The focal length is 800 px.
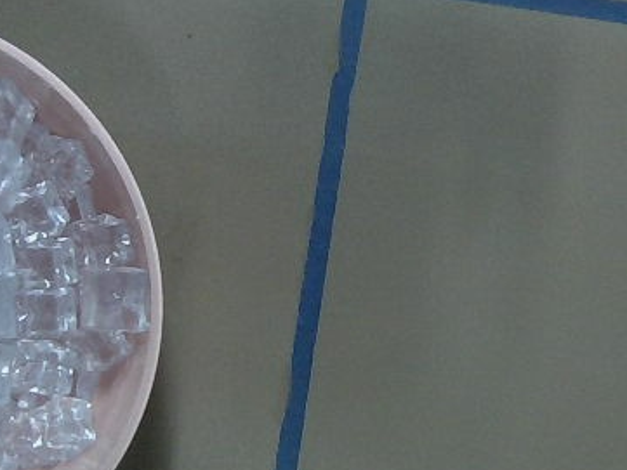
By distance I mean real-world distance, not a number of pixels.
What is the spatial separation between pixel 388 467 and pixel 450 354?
2.34 inches

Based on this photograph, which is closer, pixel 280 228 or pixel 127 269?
pixel 127 269

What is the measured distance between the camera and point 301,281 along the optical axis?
0.36 m

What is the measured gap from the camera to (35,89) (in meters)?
0.28

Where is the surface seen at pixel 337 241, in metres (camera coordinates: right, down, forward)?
(0.011, 0.003, 0.366)

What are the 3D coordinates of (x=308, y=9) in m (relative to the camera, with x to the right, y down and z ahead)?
(-0.002, -0.102, 0.367)

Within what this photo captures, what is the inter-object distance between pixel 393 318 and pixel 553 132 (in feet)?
0.36

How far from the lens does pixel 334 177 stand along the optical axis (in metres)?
0.37

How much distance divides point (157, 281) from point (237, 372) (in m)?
0.10

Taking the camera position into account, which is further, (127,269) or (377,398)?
(377,398)

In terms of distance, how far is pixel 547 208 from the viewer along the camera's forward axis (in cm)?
36.9

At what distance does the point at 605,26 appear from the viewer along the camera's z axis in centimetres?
37.1

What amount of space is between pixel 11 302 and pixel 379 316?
0.16 metres

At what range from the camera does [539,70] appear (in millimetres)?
370

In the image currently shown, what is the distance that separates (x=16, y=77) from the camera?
0.28 metres

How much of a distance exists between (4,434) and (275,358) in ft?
0.39

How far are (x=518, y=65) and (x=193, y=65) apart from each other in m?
0.15

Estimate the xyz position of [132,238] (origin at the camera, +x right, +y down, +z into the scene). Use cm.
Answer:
(-6.7, 0.1, 29.6)

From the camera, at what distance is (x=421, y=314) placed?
14.46 inches

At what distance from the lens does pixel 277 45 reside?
0.37m
